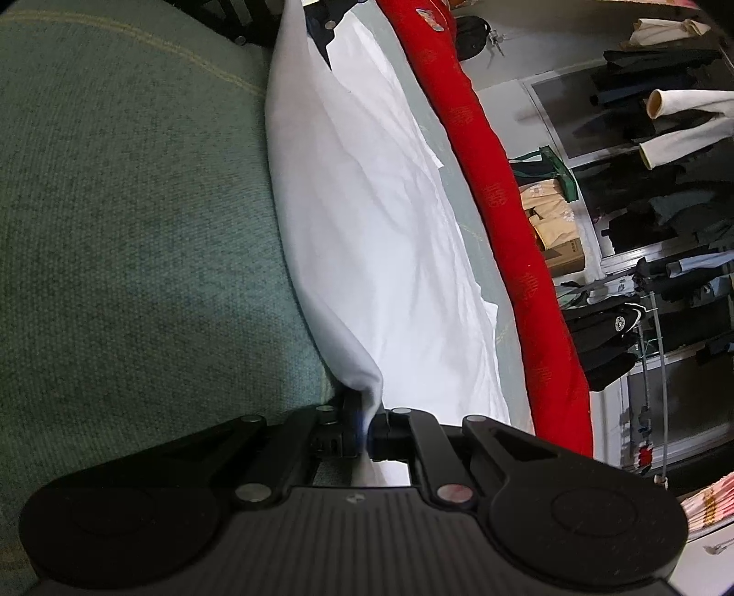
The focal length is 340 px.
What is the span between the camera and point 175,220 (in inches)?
3.04

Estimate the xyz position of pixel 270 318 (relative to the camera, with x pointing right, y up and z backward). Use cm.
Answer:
(-2.6, -0.1, -10.2)

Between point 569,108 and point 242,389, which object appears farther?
point 569,108

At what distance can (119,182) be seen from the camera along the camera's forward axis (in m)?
0.063

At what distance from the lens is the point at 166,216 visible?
75mm

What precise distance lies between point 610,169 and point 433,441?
105.88 inches

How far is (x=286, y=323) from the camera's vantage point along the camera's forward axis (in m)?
0.107

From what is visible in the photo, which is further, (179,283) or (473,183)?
(473,183)

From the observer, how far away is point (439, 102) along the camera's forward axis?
0.623 metres

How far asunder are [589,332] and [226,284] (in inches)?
58.89

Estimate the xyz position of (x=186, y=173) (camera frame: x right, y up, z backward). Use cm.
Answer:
(-4.8, 4.0, -8.2)

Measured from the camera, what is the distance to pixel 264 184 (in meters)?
0.110

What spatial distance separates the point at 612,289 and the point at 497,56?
1.718 m

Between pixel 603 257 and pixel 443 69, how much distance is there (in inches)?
78.94

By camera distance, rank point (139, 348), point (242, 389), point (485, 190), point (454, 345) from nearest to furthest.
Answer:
point (139, 348), point (242, 389), point (454, 345), point (485, 190)

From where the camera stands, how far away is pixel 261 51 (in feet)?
0.427

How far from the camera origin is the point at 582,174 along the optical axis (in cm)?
188.4
